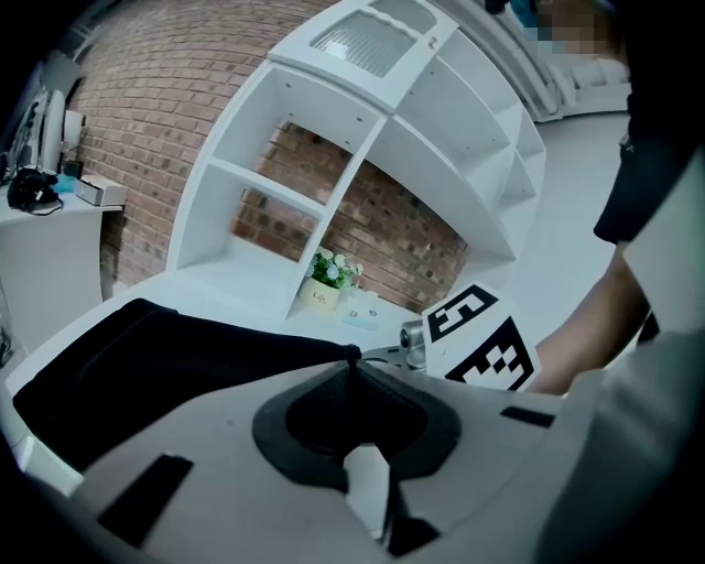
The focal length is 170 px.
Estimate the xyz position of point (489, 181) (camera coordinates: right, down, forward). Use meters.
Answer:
(0.473, -0.342, 0.423)

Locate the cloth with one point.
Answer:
[144,369]

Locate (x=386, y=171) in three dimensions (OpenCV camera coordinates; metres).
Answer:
(0.120, -0.384, 0.517)

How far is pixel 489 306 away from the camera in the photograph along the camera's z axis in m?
0.084

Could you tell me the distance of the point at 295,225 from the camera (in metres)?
0.576

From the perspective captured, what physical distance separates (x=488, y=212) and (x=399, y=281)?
1.518 ft

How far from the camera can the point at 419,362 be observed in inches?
4.42

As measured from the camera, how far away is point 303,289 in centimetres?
49.3

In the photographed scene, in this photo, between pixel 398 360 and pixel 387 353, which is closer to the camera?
pixel 398 360

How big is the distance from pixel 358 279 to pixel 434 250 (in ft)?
1.319

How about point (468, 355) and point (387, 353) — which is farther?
point (387, 353)

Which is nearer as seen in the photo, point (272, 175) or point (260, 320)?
point (260, 320)

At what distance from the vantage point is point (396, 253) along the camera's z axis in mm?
711

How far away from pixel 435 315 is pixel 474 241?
2.414ft

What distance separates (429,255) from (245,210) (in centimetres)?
80.4

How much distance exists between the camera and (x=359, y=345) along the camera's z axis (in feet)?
1.401

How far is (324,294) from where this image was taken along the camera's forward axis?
48.8cm

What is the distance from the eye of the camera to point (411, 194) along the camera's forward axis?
2.090 feet
